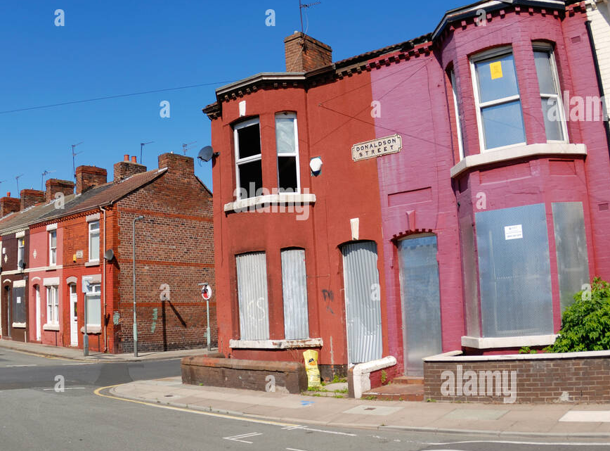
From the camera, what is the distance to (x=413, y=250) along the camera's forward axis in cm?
1451

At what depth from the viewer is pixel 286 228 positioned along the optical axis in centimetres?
1600

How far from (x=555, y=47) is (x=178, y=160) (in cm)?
2288

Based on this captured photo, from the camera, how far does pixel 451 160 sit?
13.9m

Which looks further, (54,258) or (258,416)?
(54,258)

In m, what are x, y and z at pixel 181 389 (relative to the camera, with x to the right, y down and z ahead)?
(-3.23, 4.28, 15.48)

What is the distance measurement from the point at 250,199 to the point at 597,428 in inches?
400

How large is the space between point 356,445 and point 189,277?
948 inches

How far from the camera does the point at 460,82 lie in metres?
13.1

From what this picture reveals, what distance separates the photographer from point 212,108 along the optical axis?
18049 mm

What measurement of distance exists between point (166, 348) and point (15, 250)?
13923mm

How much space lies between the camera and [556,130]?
12776 millimetres

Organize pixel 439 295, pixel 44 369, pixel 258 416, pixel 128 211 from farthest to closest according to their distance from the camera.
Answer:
1. pixel 128 211
2. pixel 44 369
3. pixel 439 295
4. pixel 258 416

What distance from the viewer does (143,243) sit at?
1172 inches

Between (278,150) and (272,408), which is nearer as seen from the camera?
(272,408)

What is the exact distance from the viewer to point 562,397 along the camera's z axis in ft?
34.7

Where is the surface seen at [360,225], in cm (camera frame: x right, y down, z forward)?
(138, 0, 1528)

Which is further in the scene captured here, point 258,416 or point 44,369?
point 44,369

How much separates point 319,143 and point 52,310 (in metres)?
23.4

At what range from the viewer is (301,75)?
16378 millimetres

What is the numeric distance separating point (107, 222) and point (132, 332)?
217 inches

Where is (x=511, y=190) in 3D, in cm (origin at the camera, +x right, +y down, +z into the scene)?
(415, -70, 1236)

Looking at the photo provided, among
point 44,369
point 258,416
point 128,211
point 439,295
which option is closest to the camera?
point 258,416
